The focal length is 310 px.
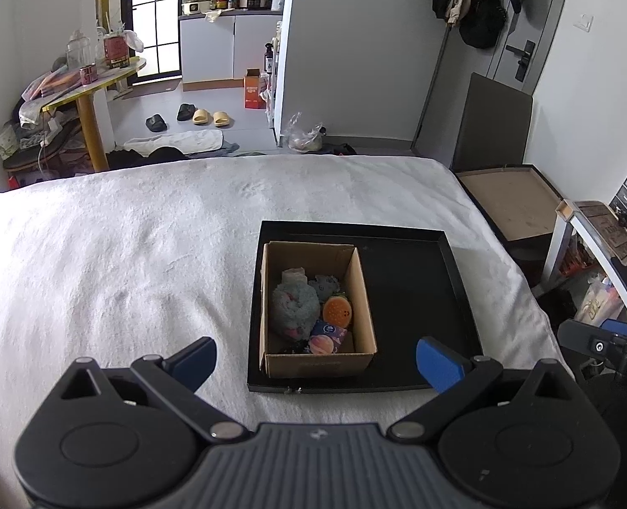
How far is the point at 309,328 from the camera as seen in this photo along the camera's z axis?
0.443 metres

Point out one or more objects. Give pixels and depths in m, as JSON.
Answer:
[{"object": "cardboard box", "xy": [317, 313], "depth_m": 0.458}]

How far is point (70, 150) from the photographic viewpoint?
113.2 cm

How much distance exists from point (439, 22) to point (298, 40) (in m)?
0.805

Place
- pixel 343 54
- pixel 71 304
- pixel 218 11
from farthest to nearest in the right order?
pixel 218 11 > pixel 343 54 > pixel 71 304

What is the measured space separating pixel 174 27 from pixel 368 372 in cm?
324.7

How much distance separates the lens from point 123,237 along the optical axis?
596 millimetres

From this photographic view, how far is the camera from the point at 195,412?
0.064 metres

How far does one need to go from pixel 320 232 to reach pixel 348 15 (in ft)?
4.375

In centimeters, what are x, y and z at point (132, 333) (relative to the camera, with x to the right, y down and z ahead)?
(-30.8, 13.1, 44.9)

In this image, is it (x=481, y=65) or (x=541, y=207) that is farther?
(x=481, y=65)

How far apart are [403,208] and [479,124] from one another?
0.501 meters

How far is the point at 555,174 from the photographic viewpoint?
2.846 ft

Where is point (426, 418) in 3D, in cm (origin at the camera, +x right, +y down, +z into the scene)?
(2.6, 3.8, 6.2)

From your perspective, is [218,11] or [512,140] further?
[218,11]

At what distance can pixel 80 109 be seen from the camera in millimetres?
845

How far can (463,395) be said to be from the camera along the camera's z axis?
0.229ft

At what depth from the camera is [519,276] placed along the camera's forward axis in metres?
0.601
